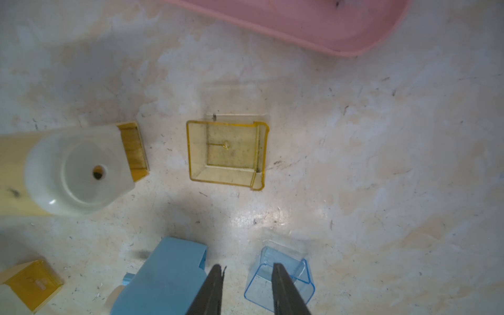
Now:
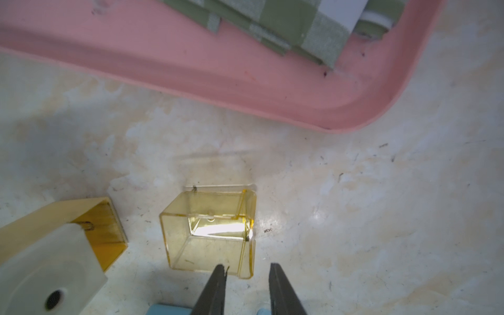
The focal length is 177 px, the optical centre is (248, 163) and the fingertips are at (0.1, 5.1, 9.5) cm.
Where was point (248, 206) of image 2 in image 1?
[261, 135]
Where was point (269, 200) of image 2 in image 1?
[281, 132]
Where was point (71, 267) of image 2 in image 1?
[110, 154]
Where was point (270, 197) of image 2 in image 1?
[282, 128]
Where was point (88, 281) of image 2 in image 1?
[122, 175]
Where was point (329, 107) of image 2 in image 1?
[339, 36]
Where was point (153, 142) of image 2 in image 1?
[182, 69]
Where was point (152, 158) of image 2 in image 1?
[179, 84]
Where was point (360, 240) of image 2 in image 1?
[361, 176]
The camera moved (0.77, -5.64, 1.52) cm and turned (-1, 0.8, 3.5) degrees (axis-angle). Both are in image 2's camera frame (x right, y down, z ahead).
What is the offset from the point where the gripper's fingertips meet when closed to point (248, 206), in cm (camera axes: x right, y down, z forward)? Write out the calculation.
Match in image 1: (261, 135)
Lens distortion: small
Corrected for the turn = (261, 135) rotated by (1, -0.8, -3.5) degrees = (257, 131)
Disparity in y = 131 − 206 = -75 px
Pixels from centre = 131 − 163 = -32 px
Depth = (focal length × move down − pixels from centre × move ahead) ÷ disparity = (177 × (-5.64) − (-32) × 1.52) ÷ (-75) = (-998.28 − (-48.64)) ÷ (-75) = -949.64 ÷ (-75) = 12.7 cm
Right of the camera ≈ 0.0 cm
Down from the camera ≈ 2.8 cm
Offset = (right, down, depth) − fingertips = (0.0, 2.8, 12.7) − (0.1, 5.1, 9.5) = (-0.1, -2.3, 3.2) cm
Would the fingertips close on that exact spot? no
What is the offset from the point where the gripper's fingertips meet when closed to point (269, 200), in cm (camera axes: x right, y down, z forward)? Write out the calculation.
Match in image 1: (281, 132)
Lens distortion: small
Corrected for the turn = (281, 132) rotated by (1, -0.8, -3.5) degrees = (277, 127)
Disparity in y = 127 − 200 = -73 px
Pixels from centre = 127 − 163 = -36 px
Depth = (focal length × move down − pixels from centre × move ahead) ÷ disparity = (177 × (-5.64) − (-36) × 1.52) ÷ (-73) = (-998.28 − (-54.72)) ÷ (-73) = -943.56 ÷ (-73) = 12.9 cm
Right of the camera ≈ 1.5 cm
Down from the camera ≈ 2.5 cm
Offset = (right, down, depth) − fingertips = (1.5, 2.5, 12.9) − (0.1, 5.1, 9.5) = (1.4, -2.6, 3.4) cm
Would the fingertips close on that exact spot? no
